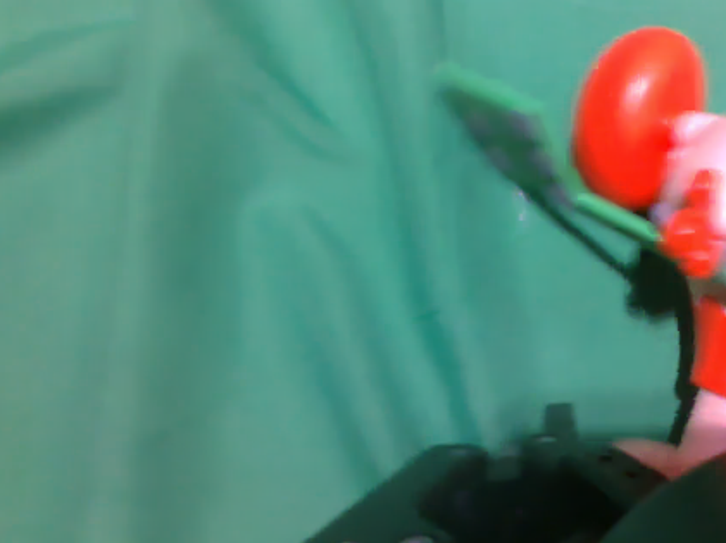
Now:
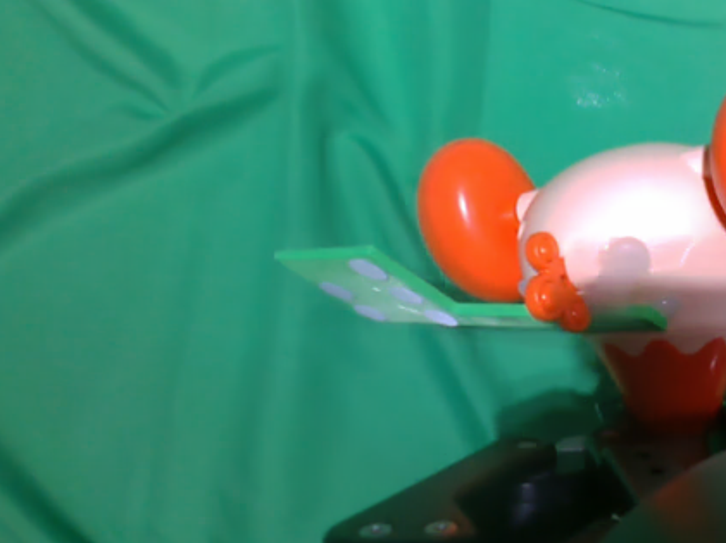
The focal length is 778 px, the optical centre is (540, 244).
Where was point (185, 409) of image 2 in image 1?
out of view
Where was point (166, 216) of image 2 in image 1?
out of view
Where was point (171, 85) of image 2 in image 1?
out of view
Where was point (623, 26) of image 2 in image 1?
out of view
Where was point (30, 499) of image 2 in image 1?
out of view
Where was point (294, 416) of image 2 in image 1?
out of view
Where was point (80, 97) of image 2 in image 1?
out of view
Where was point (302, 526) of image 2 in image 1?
out of view
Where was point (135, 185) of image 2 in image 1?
out of view
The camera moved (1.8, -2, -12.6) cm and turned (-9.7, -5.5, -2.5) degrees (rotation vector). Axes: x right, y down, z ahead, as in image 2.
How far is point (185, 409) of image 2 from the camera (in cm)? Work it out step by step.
Match in image 1: out of view, so can't triangulate
Depth ≈ 37.0 cm
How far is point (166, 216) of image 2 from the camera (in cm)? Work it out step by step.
Match in image 1: out of view, so can't triangulate
Depth ≈ 36.3 cm
